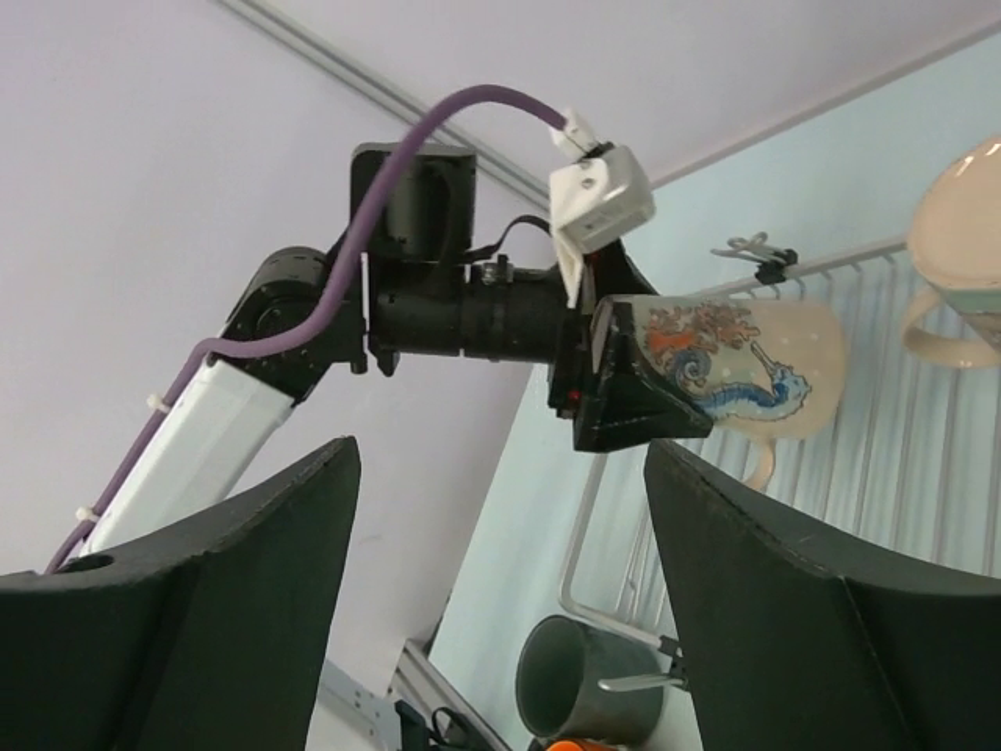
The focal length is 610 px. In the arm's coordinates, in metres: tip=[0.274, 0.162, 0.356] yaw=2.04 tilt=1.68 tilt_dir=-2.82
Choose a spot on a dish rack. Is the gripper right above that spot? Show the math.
Dish rack: at (901, 470)
Where the gripper would land: right of the picture
Offset right in the picture ≈ -0.008 m
Offset up in the picture ≈ 0.159 m
Picture right, in the arm's axes = (cos(yaw), sin(yaw)) = (cos(2.04), sin(2.04)) = (-0.452, 0.892)
Picture up, in the arm's axes = (-sin(yaw), cos(yaw)) = (-0.892, -0.452)
Move = offset right · picture right + offset up · picture up = -0.008 · (-0.452, 0.892) + 0.159 · (-0.892, -0.452) = (-0.138, -0.079) m
Goal = tip + move = (0.274, 0.162) + (-0.138, -0.079) = (0.136, 0.083) m
Distance to move = √((-0.138)² + (-0.079)²) = 0.159 m
Lined up (within 0.02 m)? 0.159 ≥ 0.02, so no
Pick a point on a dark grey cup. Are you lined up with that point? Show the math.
Dark grey cup: at (568, 656)
Where the gripper would land: right of the picture
Offset right in the picture ≈ -0.301 m
Offset up in the picture ≈ 0.139 m
Picture right, in the arm's axes = (cos(yaw), sin(yaw)) = (cos(2.04), sin(2.04)) = (-0.452, 0.892)
Picture up, in the arm's axes = (-sin(yaw), cos(yaw)) = (-0.892, -0.452)
Move = offset right · picture right + offset up · picture up = -0.301 · (-0.452, 0.892) + 0.139 · (-0.892, -0.452) = (0.012, -0.331) m
Goal = tip + move = (0.274, 0.162) + (0.012, -0.331) = (0.286, -0.169) m
Distance to move = √(0.012² + (-0.331)²) = 0.331 m
Lined up (within 0.02 m)? 0.331 ≥ 0.02, so no
